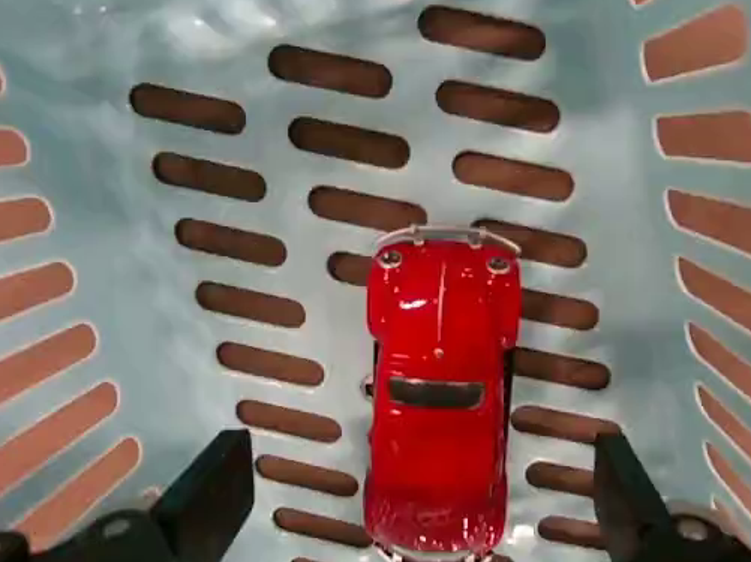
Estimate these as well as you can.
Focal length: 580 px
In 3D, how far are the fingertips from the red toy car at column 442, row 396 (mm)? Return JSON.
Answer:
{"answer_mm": 14}
